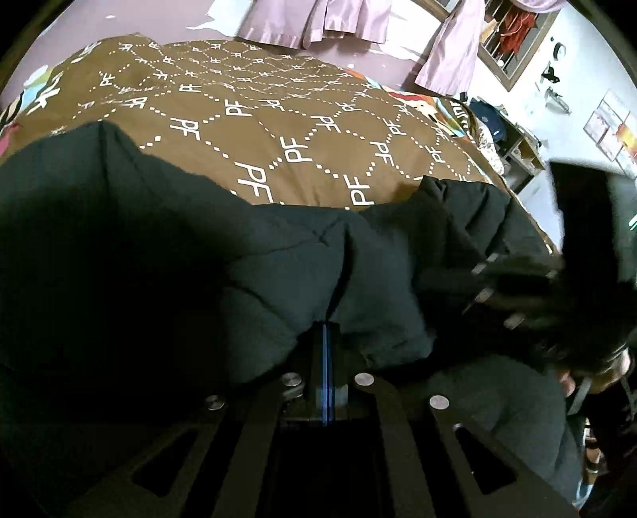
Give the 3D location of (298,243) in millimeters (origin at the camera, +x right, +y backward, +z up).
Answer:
(-10, -116, 12)

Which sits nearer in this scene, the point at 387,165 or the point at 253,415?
the point at 253,415

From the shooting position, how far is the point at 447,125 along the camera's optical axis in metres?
0.773

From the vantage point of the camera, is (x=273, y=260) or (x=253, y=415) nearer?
(x=253, y=415)

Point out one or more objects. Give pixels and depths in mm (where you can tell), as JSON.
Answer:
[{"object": "black padded jacket", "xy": [167, 255]}, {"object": "brown patterned bedspread", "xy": [278, 119], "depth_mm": 207}]

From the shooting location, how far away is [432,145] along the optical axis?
0.939ft

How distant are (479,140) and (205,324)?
125.5 cm

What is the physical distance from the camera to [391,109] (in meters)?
0.295

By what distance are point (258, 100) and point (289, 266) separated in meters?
0.229

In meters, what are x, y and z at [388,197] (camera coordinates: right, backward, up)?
(0.070, -0.233, 0.072)

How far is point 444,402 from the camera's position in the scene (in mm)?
63

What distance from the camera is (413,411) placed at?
0.063 metres

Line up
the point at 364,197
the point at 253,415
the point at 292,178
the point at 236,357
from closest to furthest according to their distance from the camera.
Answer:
1. the point at 253,415
2. the point at 236,357
3. the point at 292,178
4. the point at 364,197

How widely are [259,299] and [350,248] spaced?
5.9 cm

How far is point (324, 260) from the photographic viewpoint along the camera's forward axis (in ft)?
0.401

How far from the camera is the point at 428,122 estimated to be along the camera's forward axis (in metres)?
0.311

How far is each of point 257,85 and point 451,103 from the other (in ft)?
3.215

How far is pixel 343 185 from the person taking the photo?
8.54 inches
